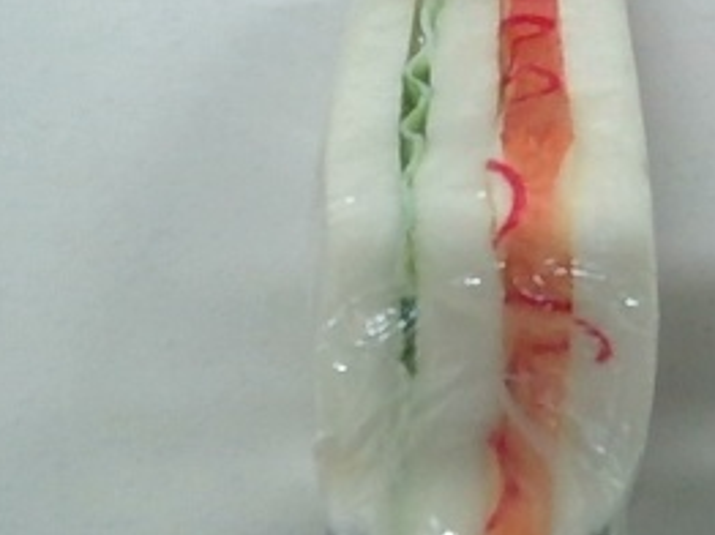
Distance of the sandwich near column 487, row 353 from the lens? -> 13.8 centimetres
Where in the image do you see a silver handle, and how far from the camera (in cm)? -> no silver handle in view
